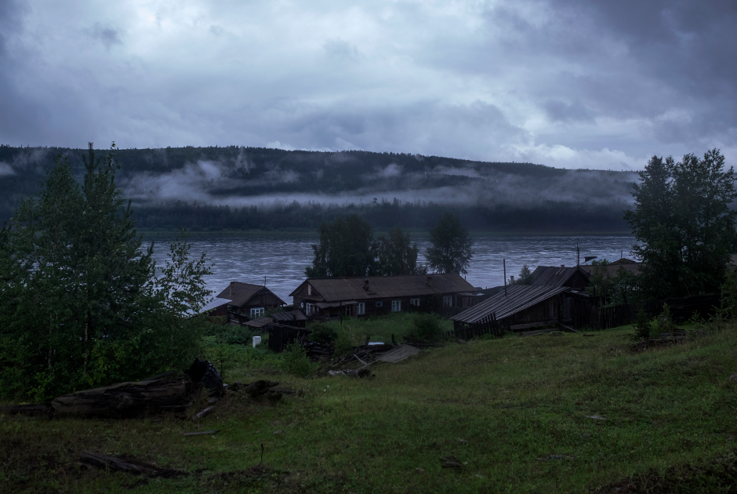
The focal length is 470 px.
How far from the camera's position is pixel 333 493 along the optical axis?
7188 millimetres

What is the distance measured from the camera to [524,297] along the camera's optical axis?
3397cm

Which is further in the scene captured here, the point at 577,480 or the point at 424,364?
the point at 424,364

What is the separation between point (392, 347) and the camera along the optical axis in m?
28.6

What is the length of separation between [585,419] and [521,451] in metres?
2.20

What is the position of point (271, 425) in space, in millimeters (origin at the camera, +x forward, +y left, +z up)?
(11219, 2313, -4260)

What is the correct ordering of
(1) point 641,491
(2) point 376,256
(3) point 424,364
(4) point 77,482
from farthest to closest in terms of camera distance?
(2) point 376,256 > (3) point 424,364 > (4) point 77,482 > (1) point 641,491

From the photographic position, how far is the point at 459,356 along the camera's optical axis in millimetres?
22938

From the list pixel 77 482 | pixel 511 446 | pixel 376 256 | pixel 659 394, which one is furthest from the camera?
pixel 376 256

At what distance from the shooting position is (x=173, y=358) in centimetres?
1345

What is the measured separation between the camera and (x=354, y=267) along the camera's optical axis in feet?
245

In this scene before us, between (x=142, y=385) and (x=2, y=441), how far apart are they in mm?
3160

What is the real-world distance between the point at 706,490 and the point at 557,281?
45709mm

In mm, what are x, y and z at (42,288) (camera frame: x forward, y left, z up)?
(11969, 8300, -1069)

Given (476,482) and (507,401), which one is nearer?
(476,482)

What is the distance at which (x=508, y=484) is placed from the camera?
7.24 m

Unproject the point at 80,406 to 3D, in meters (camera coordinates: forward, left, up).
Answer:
(10.83, 6.64, -3.68)

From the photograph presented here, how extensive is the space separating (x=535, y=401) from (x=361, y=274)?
63145 millimetres

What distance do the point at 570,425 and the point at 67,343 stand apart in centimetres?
1225

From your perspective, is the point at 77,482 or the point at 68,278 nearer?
the point at 77,482

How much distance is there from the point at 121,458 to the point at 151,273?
22.2 ft

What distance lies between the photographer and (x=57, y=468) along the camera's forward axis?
306 inches

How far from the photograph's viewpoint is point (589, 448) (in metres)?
8.28
